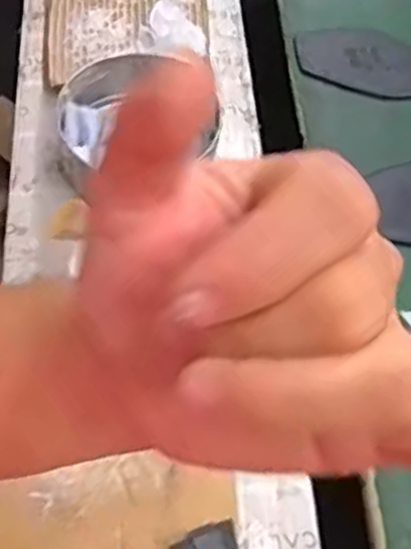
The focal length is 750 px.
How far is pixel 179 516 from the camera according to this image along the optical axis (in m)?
0.457

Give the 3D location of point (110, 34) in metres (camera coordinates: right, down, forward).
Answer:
(-0.083, -0.208, 0.640)

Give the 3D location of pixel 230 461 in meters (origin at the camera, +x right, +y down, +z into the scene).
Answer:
(0.007, 0.050, 0.206)

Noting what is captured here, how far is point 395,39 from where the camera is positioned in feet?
2.286

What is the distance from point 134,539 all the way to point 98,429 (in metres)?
0.241

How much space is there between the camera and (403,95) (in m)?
0.669

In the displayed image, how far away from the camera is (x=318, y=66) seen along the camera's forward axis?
0.672m

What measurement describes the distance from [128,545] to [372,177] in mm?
344

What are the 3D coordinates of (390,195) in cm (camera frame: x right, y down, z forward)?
(14.9, -6.4, 61.0)

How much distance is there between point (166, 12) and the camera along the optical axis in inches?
24.92

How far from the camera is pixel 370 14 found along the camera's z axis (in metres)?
0.707

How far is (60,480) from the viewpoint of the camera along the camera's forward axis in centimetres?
45.8

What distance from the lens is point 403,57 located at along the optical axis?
2.259ft

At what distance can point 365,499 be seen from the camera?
1.637ft
